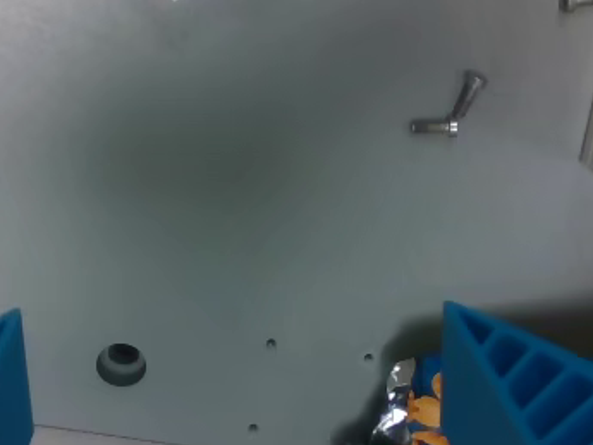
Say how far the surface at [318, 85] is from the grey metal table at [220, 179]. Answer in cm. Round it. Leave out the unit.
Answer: 4
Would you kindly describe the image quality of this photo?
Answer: The photo is somewhat soft and low in resolution, with dim, uneven lighting.
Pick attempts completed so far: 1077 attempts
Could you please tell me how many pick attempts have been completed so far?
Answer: So far, 1077 pick attempts have been completed.
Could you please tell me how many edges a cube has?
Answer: Twelve edges.
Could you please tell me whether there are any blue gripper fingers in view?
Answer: Yes, there are.
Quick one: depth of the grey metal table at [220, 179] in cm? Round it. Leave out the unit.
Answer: 32
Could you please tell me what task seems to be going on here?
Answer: The gripper seems to be picking up or moving a shiny, colourful packet over a grey surface.
